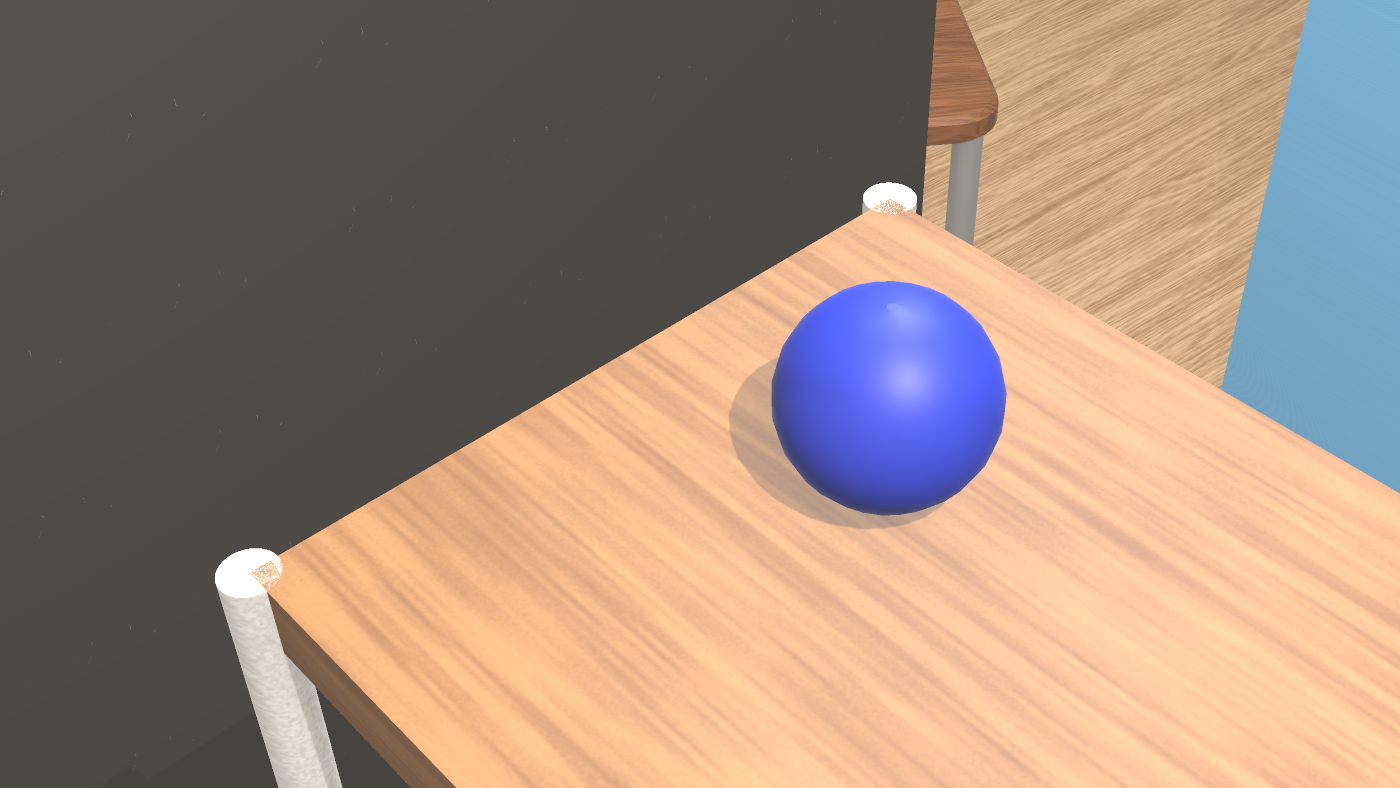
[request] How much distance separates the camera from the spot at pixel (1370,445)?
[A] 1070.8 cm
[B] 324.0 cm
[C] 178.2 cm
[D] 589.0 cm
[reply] [C]
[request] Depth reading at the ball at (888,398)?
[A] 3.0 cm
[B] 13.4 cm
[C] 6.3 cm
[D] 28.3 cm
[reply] [D]
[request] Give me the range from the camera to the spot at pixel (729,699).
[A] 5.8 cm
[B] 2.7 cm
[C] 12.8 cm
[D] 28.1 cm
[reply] [D]
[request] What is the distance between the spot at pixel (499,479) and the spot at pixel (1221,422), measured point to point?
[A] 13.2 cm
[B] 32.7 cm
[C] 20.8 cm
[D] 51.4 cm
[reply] [A]
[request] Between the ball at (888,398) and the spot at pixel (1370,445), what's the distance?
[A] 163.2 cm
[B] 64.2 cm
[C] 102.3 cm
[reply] [A]
